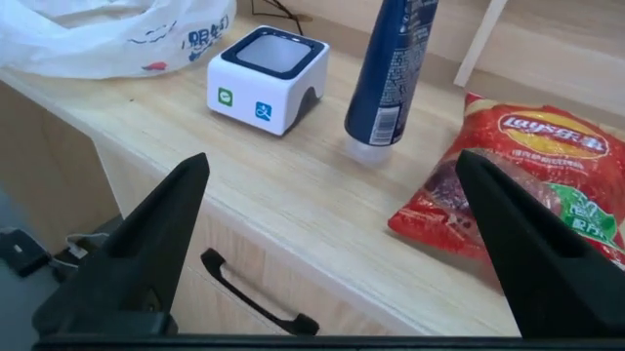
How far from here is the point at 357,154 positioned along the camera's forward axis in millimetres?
319

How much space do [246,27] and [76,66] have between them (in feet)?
0.992

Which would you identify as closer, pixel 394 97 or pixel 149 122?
pixel 394 97

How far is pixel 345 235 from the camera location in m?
0.252

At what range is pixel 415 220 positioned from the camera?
0.768 ft

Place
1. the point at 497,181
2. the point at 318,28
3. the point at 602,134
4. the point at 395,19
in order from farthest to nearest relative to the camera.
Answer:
the point at 318,28 → the point at 602,134 → the point at 395,19 → the point at 497,181

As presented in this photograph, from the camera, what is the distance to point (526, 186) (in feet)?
0.723

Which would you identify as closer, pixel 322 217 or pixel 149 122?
pixel 322 217

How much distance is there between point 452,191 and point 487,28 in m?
0.324

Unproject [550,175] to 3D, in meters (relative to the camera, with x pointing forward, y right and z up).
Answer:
(0.224, 0.169, 0.000)

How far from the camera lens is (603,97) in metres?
0.467

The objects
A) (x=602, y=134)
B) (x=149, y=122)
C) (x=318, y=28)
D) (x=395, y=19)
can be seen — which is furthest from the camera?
(x=318, y=28)

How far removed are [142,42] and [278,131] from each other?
0.189 m

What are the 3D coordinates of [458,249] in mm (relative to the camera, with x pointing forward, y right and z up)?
(226, 104, -53)

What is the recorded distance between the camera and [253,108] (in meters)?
0.320

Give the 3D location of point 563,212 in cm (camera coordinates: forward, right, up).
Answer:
(20.5, 16.3, -2.4)

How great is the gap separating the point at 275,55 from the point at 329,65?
16.7 centimetres

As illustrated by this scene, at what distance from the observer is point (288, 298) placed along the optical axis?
279 millimetres

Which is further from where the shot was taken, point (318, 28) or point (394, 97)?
point (318, 28)

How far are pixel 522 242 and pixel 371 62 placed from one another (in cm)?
19.7

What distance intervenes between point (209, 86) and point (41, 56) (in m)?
0.171

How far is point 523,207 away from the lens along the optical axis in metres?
0.090

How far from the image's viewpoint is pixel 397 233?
24.7 centimetres
